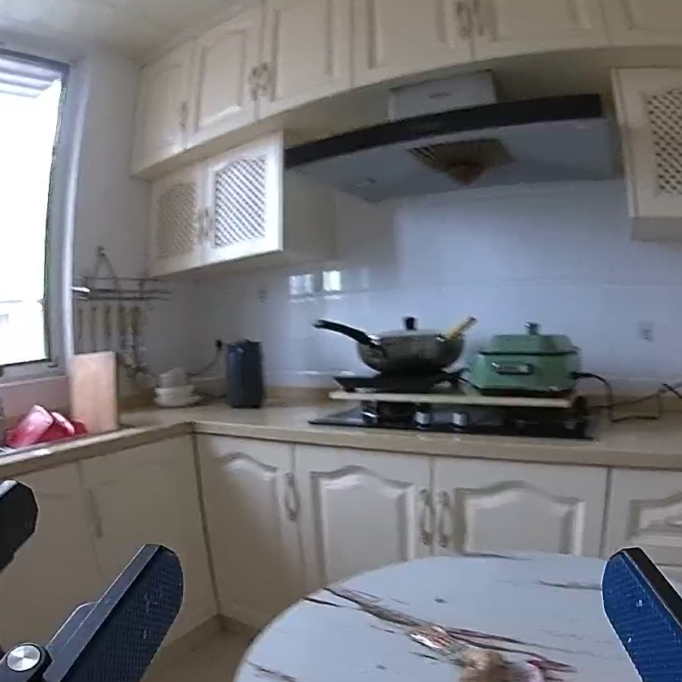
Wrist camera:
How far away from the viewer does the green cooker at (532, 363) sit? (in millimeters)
1081 millimeters
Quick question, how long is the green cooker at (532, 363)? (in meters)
0.246 meters
